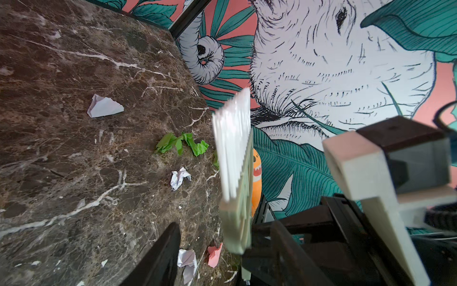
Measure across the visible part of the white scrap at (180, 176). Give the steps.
Physical size ≈ 4.3 cm
Edge pixels: (170, 183), (187, 172)
Size in the image = √((187 − 170)² + (183 − 172)²) = 20 px
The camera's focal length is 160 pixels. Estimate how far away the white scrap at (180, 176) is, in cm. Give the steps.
Distance = focal length × physical size / size in the image = 160 × 4.3 / 20 = 34.4 cm
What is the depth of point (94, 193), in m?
0.245
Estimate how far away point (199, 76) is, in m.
0.677
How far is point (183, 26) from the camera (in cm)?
63.1
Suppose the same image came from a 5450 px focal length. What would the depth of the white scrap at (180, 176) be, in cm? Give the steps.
Distance = focal length × physical size / size in the image = 5450 × 4.3 / 20 = 1171.8 cm
